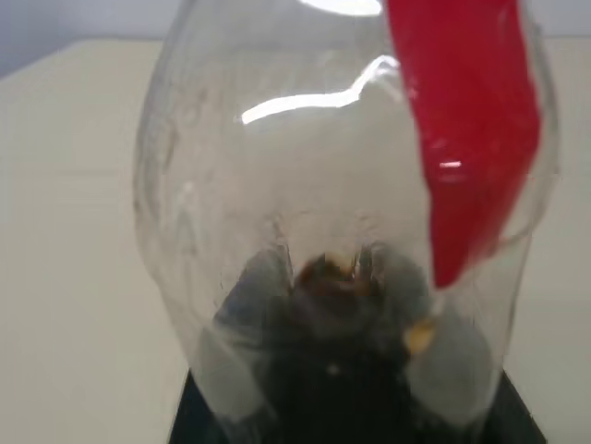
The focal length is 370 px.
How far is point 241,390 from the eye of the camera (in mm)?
69

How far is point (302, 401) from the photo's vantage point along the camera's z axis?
6.1cm

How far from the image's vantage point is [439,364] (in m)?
0.083

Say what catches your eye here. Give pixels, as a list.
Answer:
- red label strip (466, 140)
- clear bottle wall (277, 184)

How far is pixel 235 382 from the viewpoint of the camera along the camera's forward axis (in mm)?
73

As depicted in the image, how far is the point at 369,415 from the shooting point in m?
0.059

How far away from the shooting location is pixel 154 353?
14.7cm

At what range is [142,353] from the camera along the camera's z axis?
0.148m

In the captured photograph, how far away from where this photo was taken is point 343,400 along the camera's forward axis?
0.061m
